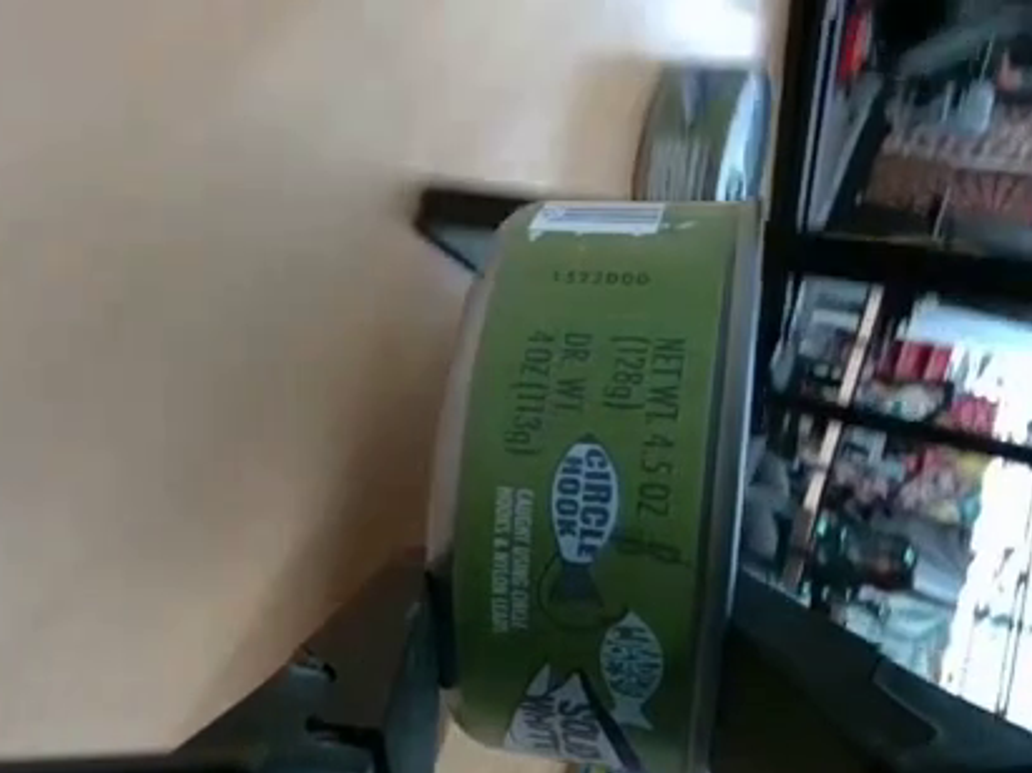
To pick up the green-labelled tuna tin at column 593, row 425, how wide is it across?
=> about 3.3 centimeters
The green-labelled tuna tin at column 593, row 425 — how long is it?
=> about 6.6 centimeters
